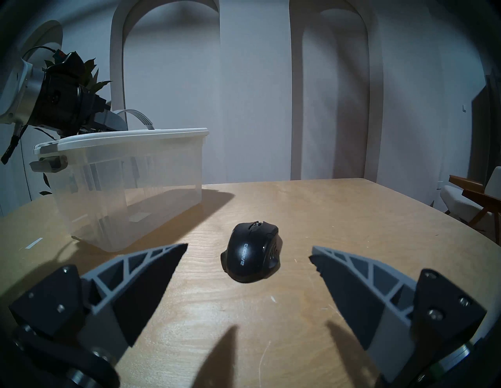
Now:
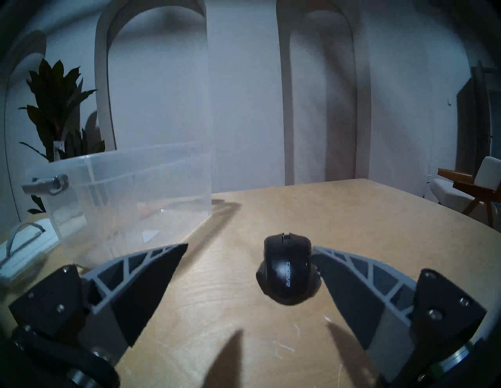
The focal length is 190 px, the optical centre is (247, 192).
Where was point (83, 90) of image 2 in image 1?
[98, 81]
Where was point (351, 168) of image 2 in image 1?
[360, 169]
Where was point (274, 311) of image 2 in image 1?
[230, 284]
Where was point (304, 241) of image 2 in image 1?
[271, 228]
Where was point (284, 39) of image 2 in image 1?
[297, 36]
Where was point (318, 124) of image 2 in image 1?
[328, 122]
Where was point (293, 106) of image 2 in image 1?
[303, 104]
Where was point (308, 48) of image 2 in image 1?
[321, 45]
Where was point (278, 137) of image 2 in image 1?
[286, 134]
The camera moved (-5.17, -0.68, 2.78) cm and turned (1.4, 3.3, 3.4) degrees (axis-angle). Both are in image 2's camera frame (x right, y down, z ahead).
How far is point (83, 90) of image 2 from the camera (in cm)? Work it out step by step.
Match in image 1: (98, 81)
Lens distortion: too large to triangulate
Depth by eye ≈ 109.1 cm
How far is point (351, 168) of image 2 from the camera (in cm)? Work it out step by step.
Match in image 1: (360, 169)
Lens distortion: small
Without the rotation = (360, 169) rotated by (-1.4, -3.3, -3.4) degrees = (344, 168)
Shift in x = 344 − 351 = -7 px, too small to triangulate
Depth by eye ≈ 183.7 cm
